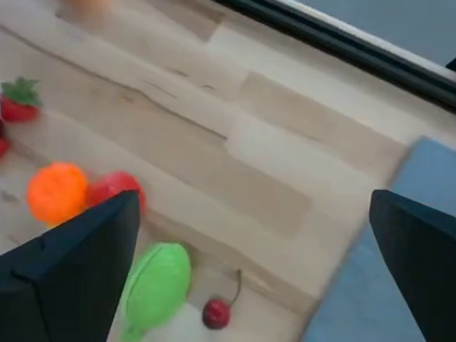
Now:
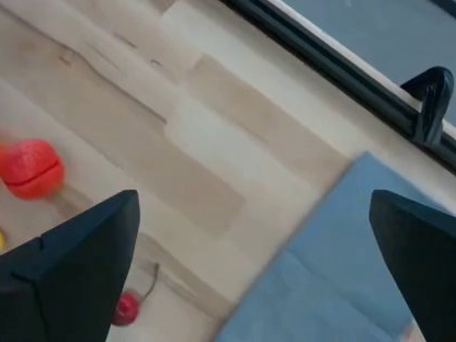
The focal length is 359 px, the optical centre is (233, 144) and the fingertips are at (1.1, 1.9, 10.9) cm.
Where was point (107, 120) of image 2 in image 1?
[174, 145]
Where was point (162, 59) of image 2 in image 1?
[214, 83]
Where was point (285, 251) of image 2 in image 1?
[358, 244]
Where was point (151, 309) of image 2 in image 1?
[242, 312]
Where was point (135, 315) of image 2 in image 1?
[227, 318]
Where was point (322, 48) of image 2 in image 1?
[361, 45]
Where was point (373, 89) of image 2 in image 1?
[418, 74]
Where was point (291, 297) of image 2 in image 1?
[371, 288]
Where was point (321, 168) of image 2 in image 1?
[381, 159]
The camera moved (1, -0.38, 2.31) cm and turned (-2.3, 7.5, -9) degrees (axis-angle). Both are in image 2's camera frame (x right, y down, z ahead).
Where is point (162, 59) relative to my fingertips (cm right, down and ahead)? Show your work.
In image 1: (214, 83)
Lens distortion: small
Corrected for the turn = (214, 83) rotated by (2.3, -7.5, 9) degrees = (177, 61)
Parallax in x = 177 - 162 = 15 px
Pixels from centre = 177 - 233 = -56 px
Depth = (focal length * move right - pixels from centre * move ahead) / parallax = (359 * 1 - (-56) * 2.31) / 15 = (359 - (-129.36)) / 15 = 488.36 / 15 = 32.6 cm
Right of the camera = (x - centre x) * depth / focal length = (162 - 233) * 32.6 / 359 = -6.4 cm
Down from the camera = (y - centre y) * depth / focal length = (59 - 144) * 32.6 / 359 = -7.7 cm
Offset = (right, down, depth) - fingertips = (-6.4, -7.7, 32.6) - (1.1, 1.9, 10.9) = (-7.5, -9.6, 21.7) cm
Would closing now pinch that exact spot? no
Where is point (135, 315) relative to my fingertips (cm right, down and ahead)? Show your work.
In image 1: (227, 318)
Lens distortion: small, but there's too little parallax to triangulate reliably
Depth by eye ~ 26.3 cm
Right of the camera = (x - centre x) * depth / focal length = (135 - 233) * 26.3 / 359 = -7.2 cm
Down from the camera = (y - centre y) * depth / focal length = (315 - 144) * 26.3 / 359 = 12.5 cm
Offset = (right, down, depth) - fingertips = (-7.2, 12.5, 26.3) - (1.1, 1.9, 10.9) = (-8.3, 10.6, 15.4) cm
Would closing now pinch that exact spot? no
